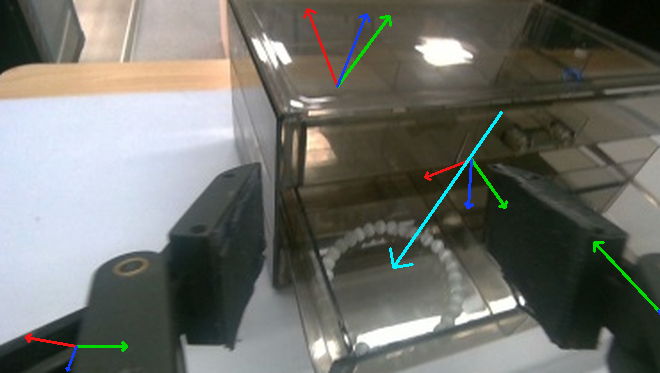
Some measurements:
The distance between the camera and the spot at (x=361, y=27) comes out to 0.21 m.
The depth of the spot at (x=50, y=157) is 0.25 m.
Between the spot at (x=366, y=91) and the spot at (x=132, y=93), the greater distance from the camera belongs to the spot at (x=132, y=93).
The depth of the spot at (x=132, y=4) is 2.12 m.
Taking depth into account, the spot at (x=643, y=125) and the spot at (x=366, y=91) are 0.16 m apart.
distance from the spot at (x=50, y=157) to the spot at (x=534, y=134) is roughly 0.28 m
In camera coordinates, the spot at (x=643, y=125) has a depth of 0.20 m.
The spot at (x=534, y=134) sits 0.17 m from the camera.
